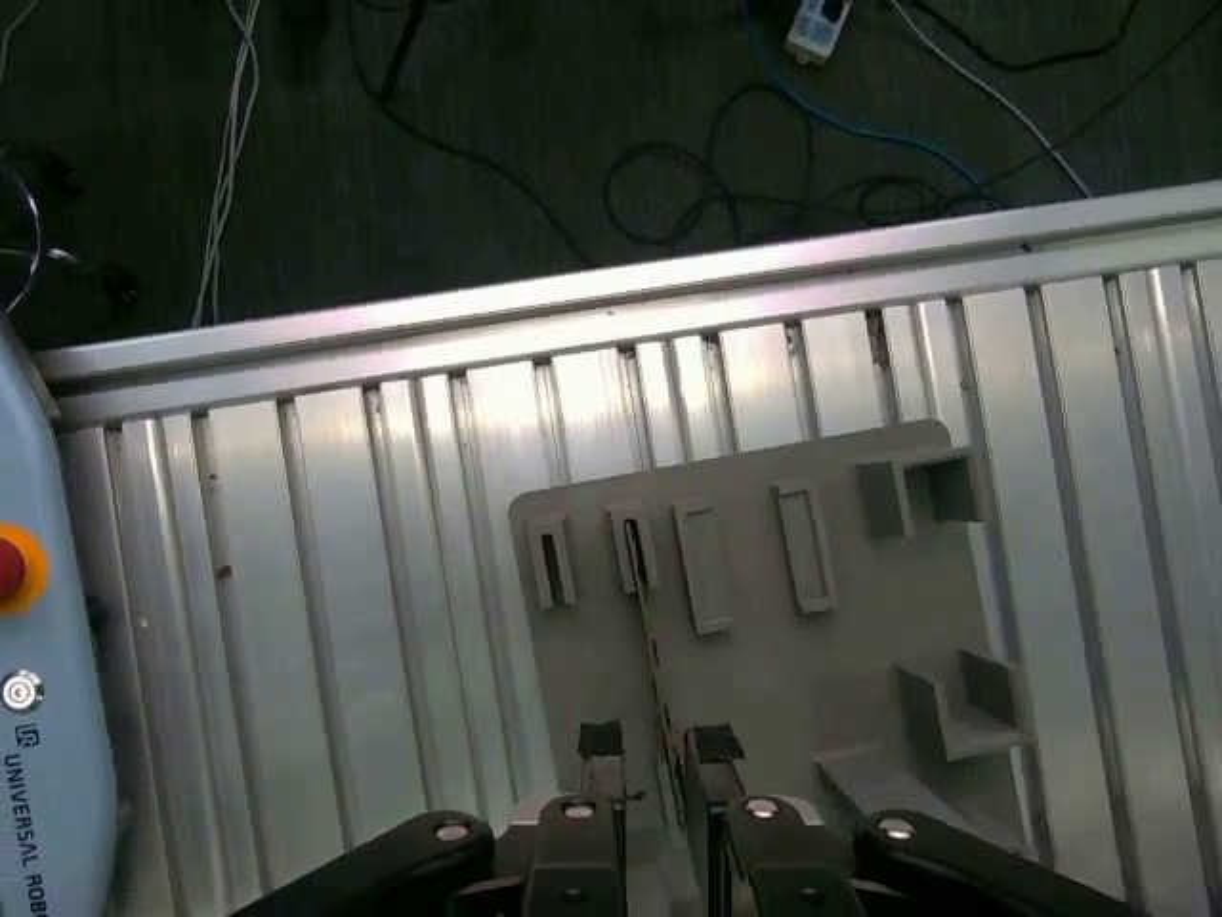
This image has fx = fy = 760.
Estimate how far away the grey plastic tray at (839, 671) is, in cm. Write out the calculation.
Physical size ~ 20.5 cm
Edges: (545, 704), (983, 625)
Apparent size = sqrt((983 - 545)**2 + (704 - 625)**2) = 445 px
Distance = focal length * physical size / apparent size = 760 * 20.5 / 445 = 35.0 cm
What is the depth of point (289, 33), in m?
1.19
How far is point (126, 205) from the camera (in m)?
1.18
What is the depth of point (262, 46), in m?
1.19
